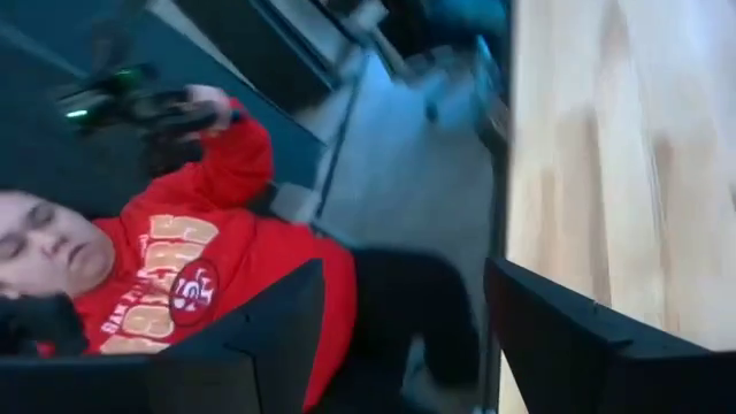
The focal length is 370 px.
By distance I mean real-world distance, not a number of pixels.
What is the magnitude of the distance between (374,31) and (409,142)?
2.095 ft

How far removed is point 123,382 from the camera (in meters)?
0.034

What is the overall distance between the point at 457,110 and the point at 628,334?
1822 millimetres

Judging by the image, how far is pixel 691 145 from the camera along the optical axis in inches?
12.74

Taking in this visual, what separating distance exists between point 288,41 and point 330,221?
4.416ft

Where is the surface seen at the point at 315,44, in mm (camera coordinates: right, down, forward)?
(-446, -1206, 2763)

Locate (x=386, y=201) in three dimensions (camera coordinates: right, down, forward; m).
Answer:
(0.056, -0.020, 1.814)

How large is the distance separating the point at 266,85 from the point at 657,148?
2799 mm

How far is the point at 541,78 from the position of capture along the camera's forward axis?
47.0 centimetres

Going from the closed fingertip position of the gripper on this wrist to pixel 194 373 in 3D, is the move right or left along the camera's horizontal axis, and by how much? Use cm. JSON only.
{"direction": "left", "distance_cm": 3.1}

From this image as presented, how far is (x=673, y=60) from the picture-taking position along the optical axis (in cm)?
37.0

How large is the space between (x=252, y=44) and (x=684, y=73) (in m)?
2.647

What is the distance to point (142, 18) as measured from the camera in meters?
1.658

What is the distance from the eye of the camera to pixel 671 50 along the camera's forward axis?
377 millimetres

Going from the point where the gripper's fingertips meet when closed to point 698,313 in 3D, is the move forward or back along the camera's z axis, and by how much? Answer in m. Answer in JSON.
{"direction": "forward", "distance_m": 0.160}

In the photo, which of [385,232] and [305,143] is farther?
[305,143]

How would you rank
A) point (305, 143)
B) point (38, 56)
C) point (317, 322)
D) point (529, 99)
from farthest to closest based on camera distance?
point (305, 143), point (38, 56), point (529, 99), point (317, 322)

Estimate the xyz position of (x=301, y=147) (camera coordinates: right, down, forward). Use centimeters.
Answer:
(-45.0, -35.6, 227.7)

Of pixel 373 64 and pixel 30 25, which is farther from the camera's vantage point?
pixel 373 64

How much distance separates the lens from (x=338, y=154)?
2306mm

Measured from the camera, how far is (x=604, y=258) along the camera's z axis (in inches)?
12.86

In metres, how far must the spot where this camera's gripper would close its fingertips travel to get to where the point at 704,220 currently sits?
0.311

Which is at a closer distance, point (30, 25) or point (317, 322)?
point (317, 322)

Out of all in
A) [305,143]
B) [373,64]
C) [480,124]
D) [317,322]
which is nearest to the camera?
[317,322]

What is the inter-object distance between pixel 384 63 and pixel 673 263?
1.421m

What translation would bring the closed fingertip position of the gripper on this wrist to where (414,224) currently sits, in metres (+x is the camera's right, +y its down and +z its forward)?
(0.160, 0.064, 1.517)

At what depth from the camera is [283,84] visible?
2.770 meters
